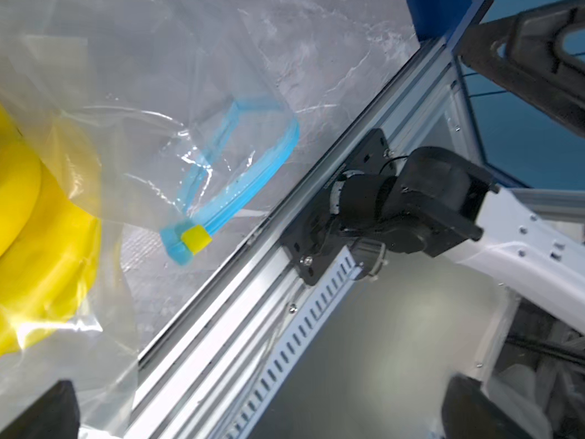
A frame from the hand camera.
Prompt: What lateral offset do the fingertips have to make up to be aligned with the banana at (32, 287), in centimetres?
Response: left 11.0 centimetres

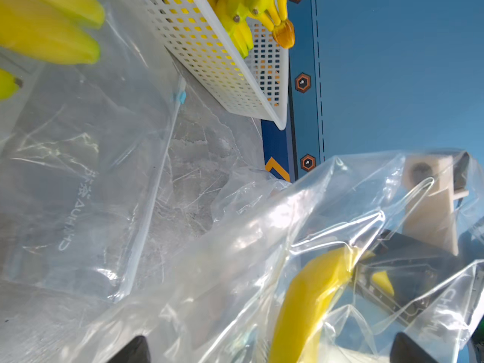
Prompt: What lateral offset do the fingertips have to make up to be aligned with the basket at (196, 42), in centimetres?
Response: left 8.5 centimetres

